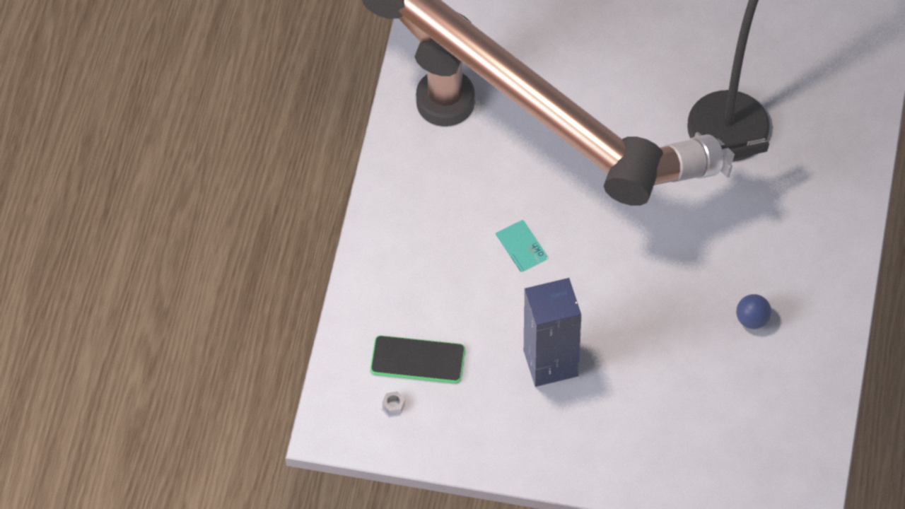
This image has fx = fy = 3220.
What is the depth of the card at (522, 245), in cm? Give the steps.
Physical size ≈ 8.1 cm
Opposite edges: (509, 226), (535, 265)
Apparent size = √((535 - 509)² + (265 - 226)²) = 47 px
Depth = focal length · physical size / apparent size = 3220 · 8.1 / 47 = 554.9 cm
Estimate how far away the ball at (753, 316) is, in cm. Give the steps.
Physical size ≈ 5.5 cm
Opposite edges: (753, 294), (753, 329)
Apparent size = 329 - 294 = 35 px
Depth = focal length · physical size / apparent size = 3220 · 5.5 / 35 = 506.0 cm
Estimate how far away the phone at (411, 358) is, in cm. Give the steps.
Physical size ≈ 14.5 cm
Opposite edges: (373, 354), (463, 364)
Apparent size = √((463 - 373)² + (364 - 354)²) = 91 px
Depth = focal length · physical size / apparent size = 3220 · 14.5 / 91 = 513.1 cm
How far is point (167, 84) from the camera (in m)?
6.457
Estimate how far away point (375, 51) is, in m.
6.492
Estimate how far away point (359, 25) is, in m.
6.525
